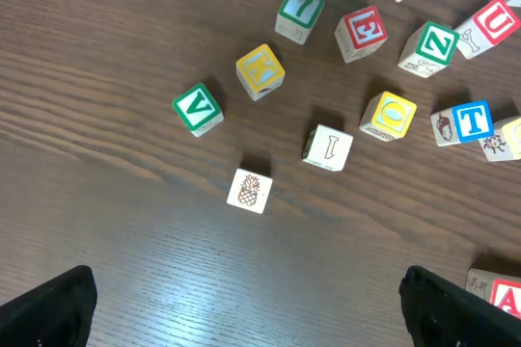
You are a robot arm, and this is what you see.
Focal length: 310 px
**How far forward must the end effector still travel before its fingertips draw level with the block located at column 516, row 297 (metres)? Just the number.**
0.111

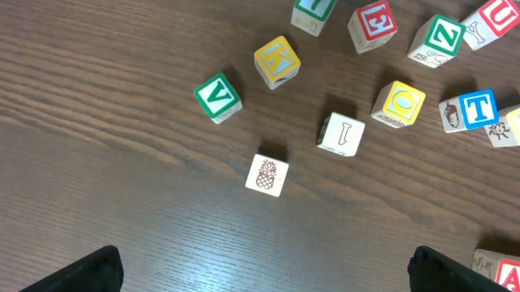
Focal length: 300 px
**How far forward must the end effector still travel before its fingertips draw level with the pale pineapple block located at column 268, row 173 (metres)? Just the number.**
0.150

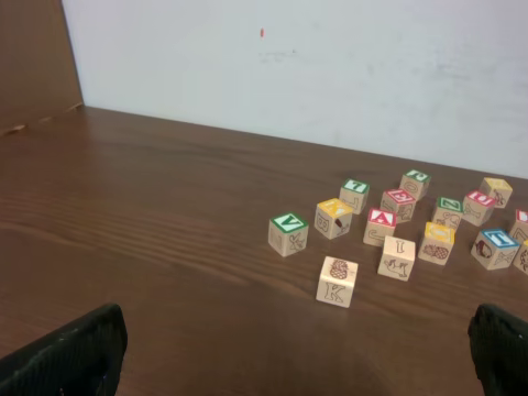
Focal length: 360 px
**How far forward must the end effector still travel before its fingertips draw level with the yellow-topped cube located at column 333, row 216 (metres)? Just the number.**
0.268

